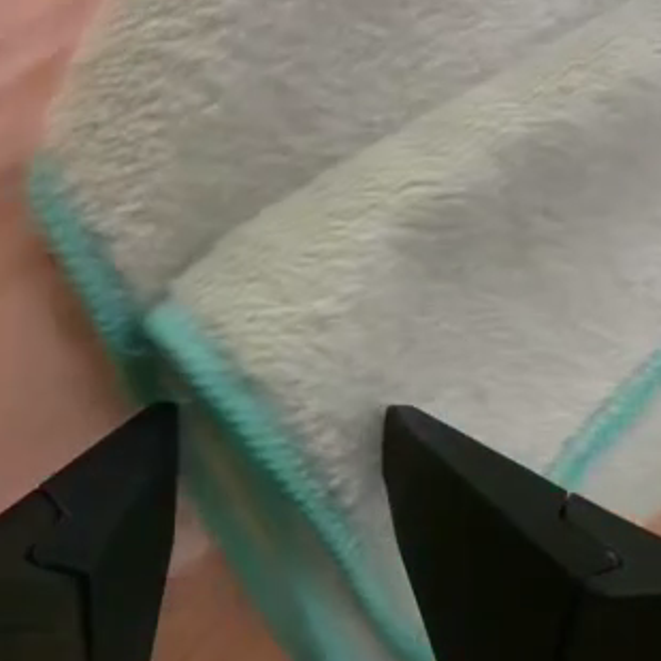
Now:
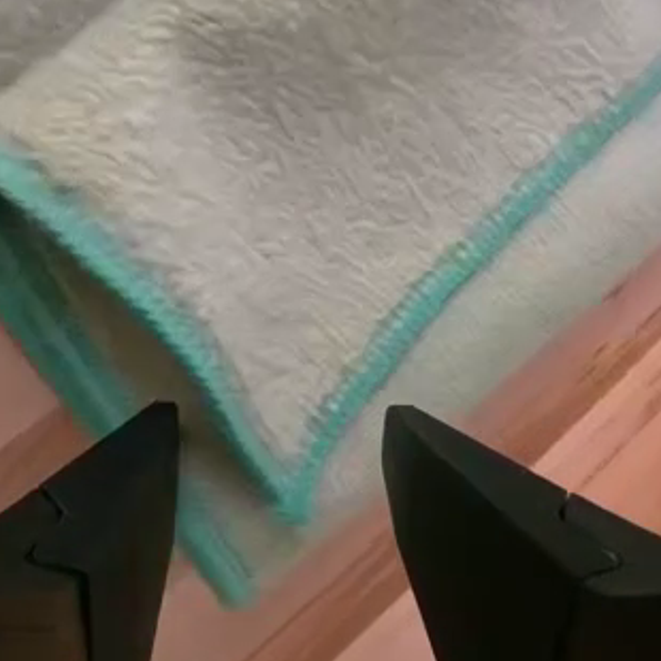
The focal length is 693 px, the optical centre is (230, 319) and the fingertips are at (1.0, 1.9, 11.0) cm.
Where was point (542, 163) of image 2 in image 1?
out of view
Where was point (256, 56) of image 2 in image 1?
[457, 221]
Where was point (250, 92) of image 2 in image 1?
[445, 256]
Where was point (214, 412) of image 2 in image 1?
[341, 570]
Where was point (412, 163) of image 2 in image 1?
[571, 310]
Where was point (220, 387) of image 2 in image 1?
[347, 545]
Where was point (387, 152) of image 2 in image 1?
[549, 299]
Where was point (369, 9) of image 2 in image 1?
[558, 173]
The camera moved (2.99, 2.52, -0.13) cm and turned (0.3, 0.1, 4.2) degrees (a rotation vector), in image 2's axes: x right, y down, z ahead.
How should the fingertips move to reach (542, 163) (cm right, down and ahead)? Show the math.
In image 1: out of view, so can't triangulate
Depth ≈ 14.0 cm
Right of the camera = (x − centre x) × depth ÷ focal length = (542 − 230) × 14.0 ÷ 693 = 6.3 cm
Down from the camera = (y − centre y) × depth ÷ focal length = (163 − 319) × 14.0 ÷ 693 = -3.2 cm
Offset = (right, down, depth) − fingertips = (6.3, -3.2, 14.0) − (1.0, 1.9, 11.0) = (5.3, -5.1, 3.0) cm
If I closed now, would that point be between the fingertips? no
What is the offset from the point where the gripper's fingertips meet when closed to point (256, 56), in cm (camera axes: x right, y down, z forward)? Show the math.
In image 1: (457, 221)
Lens distortion: small
With the camera's turn undone = (457, 221) rotated by (-0.3, -0.1, -4.2) degrees = (448, 208)
Disparity in x = 448 − 256 = 192 px
Pixels from centre = 448 − 230 = 218 px
Depth = (focal length × move right − pixels from centre × move ahead) ÷ disparity = (693 × 2.99 − 218 × (-0.13)) ÷ 192 = (2072.07 − (-28.34)) ÷ 192 = 2100.41 ÷ 192 = 10.9 cm
Right of the camera = (x − centre x) × depth ÷ focal length = (256 − 230) × 10.9 ÷ 693 = 0.4 cm
Down from the camera = (y − centre y) × depth ÷ focal length = (56 − 319) × 10.9 ÷ 693 = -4.1 cm
Offset = (right, down, depth) − fingertips = (0.4, -4.1, 10.9) − (1.0, 1.9, 11.0) = (-0.6, -6.0, -0.1) cm
If I closed now, would that point be between the fingertips? no
